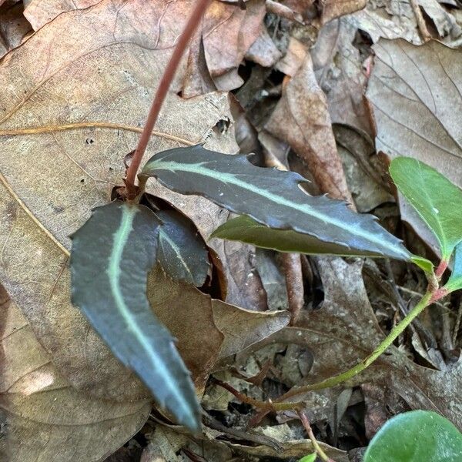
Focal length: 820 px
Estimate depth: the curled dry leaf near column 309, row 130.
Options: 103 mm | 69 mm | 156 mm | 46 mm
Answer: 156 mm
